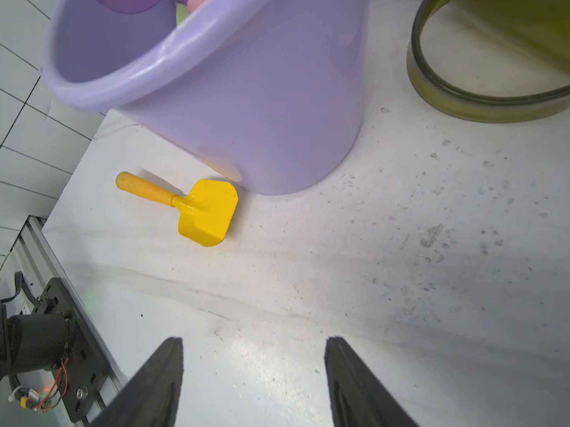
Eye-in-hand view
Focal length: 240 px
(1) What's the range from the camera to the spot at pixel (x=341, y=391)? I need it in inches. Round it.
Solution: 3
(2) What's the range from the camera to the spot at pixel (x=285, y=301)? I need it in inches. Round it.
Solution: 9
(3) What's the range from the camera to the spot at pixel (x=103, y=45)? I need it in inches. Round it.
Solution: 6
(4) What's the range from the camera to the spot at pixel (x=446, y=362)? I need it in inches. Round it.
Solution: 7
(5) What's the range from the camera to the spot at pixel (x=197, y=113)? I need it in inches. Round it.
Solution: 4
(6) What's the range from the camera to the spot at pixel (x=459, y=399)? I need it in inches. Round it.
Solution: 7
